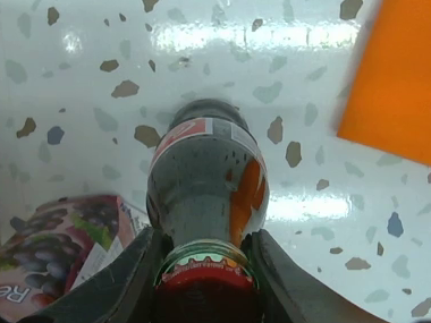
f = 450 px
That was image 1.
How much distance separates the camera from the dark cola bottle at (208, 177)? approximately 16.9 centimetres
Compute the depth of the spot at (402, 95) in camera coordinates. approximately 31.1 centimetres
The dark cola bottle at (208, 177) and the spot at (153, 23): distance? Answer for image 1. approximately 19.3 centimetres
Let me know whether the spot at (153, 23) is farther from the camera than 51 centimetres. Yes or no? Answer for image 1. no
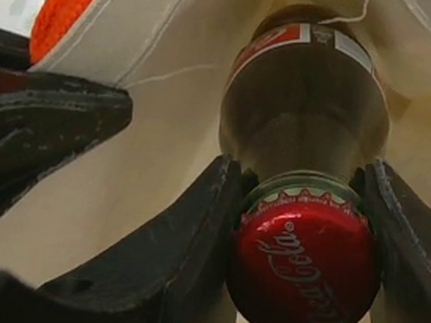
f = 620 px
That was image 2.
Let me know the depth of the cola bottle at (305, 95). approximately 16.2 centimetres
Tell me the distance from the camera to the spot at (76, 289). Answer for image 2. approximately 7.7 centimetres
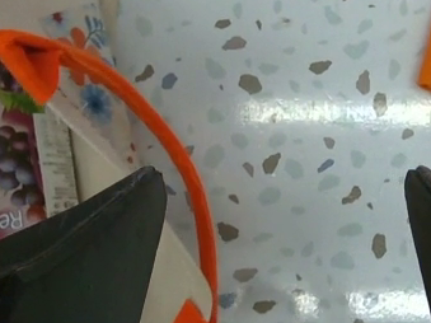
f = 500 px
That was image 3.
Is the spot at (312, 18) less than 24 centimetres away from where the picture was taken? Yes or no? no
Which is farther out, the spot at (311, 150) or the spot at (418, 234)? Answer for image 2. the spot at (311, 150)
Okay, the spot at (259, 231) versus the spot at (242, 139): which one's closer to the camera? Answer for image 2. the spot at (259, 231)
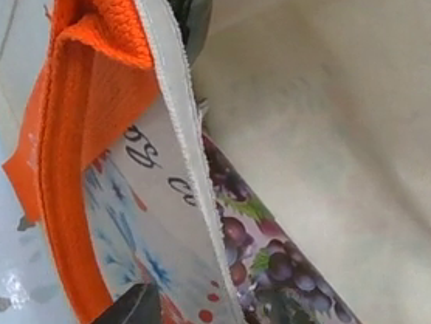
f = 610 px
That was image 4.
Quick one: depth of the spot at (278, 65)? approximately 33.0 centimetres
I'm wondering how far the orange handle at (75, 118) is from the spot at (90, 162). approximately 2.4 centimetres
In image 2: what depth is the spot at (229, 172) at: approximately 13.3 centimetres
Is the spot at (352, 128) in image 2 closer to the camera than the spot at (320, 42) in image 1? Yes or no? yes
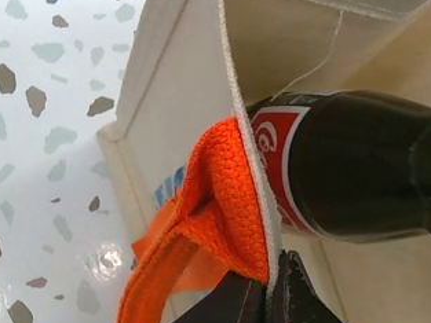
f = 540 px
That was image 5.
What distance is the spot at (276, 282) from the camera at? approximately 11.2 centimetres
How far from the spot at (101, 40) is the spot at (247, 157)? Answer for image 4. approximately 24.6 centimetres
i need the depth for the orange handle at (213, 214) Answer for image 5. approximately 12.6 centimetres
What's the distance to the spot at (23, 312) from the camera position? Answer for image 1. approximately 19.6 centimetres
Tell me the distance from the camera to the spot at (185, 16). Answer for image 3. approximately 44.1 centimetres
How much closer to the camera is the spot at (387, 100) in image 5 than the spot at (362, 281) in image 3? 25.3 centimetres
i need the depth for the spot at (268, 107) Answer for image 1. approximately 33.9 centimetres
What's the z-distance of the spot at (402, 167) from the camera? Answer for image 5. approximately 14.3 centimetres
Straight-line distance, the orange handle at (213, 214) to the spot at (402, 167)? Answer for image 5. approximately 5.6 centimetres
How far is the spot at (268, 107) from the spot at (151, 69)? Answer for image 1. approximately 9.1 centimetres
